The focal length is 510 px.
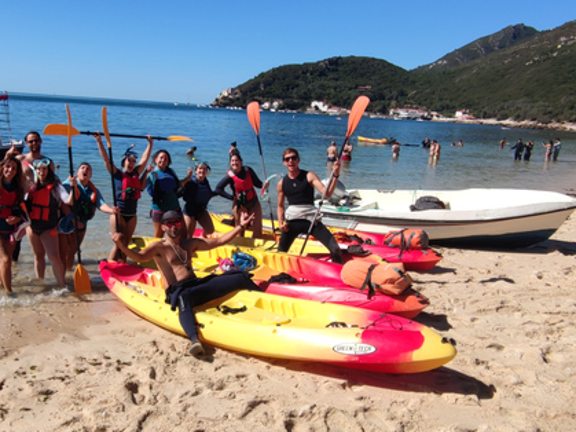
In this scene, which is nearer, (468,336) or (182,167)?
(468,336)

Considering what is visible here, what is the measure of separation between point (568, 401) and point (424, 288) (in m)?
3.09

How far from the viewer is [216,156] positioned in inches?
1107

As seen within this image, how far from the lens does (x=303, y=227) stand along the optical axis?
729cm

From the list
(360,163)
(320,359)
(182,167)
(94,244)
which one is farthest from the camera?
(360,163)

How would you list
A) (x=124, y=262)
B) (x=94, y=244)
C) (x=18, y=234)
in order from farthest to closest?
(x=94, y=244)
(x=124, y=262)
(x=18, y=234)

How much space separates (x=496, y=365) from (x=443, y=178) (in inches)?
758

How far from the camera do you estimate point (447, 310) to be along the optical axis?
621 centimetres

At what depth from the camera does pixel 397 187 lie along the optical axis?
19.4m

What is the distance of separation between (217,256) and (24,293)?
8.62ft

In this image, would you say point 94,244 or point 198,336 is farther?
point 94,244

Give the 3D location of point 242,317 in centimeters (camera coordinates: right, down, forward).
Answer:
(-46, 103, 524)

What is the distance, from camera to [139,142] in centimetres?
4237

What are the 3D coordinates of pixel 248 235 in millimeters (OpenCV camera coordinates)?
(-657, 328, 8438)

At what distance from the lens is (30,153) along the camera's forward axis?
6712mm

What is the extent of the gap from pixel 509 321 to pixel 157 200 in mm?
4885

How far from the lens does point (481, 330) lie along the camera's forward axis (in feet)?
18.1

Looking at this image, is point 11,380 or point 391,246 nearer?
point 11,380

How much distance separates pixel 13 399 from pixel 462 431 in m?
3.57

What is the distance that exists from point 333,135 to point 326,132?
361cm

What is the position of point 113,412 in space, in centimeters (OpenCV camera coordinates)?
(-136, 153, 399)

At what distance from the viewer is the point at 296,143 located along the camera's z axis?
132 ft

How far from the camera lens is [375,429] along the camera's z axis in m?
3.82
